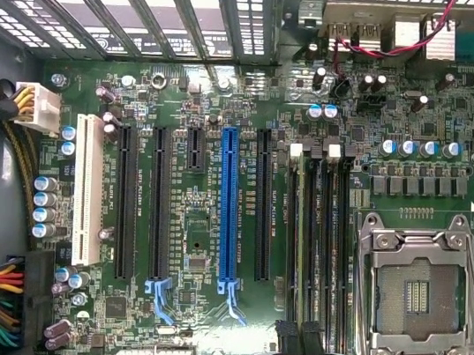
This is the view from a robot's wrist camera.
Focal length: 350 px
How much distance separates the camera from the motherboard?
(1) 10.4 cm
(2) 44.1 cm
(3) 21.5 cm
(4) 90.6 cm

3

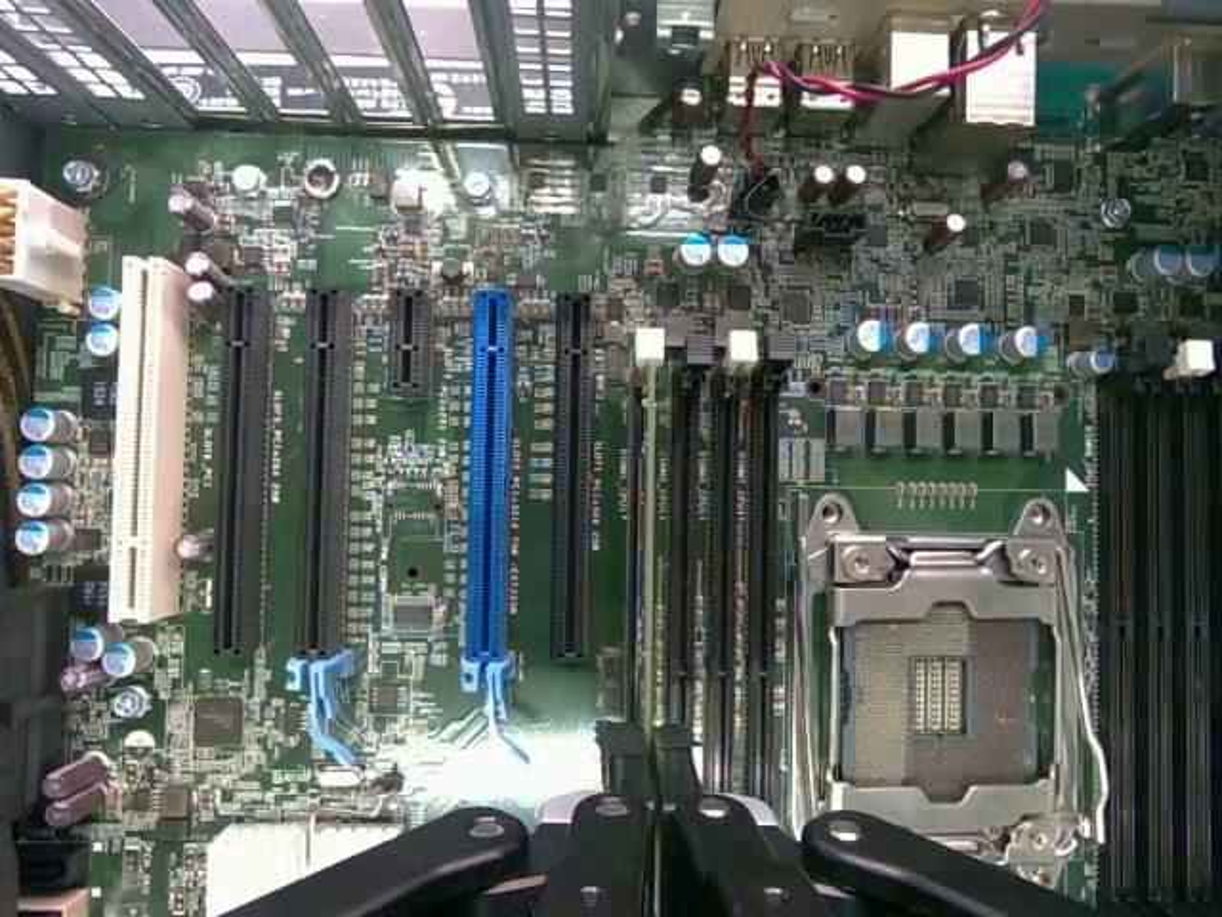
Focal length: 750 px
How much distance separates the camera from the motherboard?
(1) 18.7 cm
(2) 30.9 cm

1

